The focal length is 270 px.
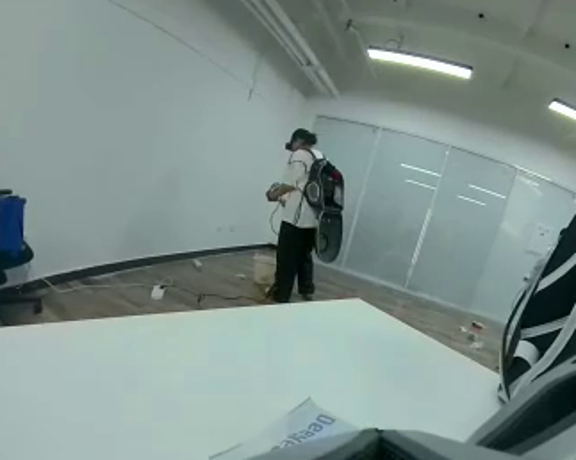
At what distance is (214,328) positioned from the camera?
35.1 cm

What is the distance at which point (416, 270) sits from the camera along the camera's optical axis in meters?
3.676

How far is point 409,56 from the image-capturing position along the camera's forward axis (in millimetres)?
2763

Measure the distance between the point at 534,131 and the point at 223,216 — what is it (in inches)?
180.13

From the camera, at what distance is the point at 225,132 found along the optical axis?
10.673 feet

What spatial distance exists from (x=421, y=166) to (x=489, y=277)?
1.965m

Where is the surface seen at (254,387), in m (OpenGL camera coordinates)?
(-0.043, -0.156, -0.249)

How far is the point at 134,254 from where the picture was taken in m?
2.559

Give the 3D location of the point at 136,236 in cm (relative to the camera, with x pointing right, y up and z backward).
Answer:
(-140.9, -0.6, -255.6)

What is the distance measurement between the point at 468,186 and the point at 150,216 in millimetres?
3955

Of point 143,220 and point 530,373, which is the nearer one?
point 530,373

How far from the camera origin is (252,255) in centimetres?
394.8

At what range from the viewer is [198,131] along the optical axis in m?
2.933

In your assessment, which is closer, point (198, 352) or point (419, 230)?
point (198, 352)

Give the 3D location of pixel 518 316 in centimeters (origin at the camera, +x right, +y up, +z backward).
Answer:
(28.4, -9.6, -24.1)

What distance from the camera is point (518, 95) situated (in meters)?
3.105

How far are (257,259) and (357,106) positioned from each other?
2982mm

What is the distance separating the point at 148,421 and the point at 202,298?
7.045ft

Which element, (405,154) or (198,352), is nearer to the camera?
(198,352)

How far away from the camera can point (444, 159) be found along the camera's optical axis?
357.7 cm

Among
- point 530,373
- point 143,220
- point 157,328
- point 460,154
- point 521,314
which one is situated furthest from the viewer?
point 460,154

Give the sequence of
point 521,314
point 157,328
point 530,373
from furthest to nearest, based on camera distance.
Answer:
point 157,328, point 521,314, point 530,373

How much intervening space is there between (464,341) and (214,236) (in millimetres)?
3204
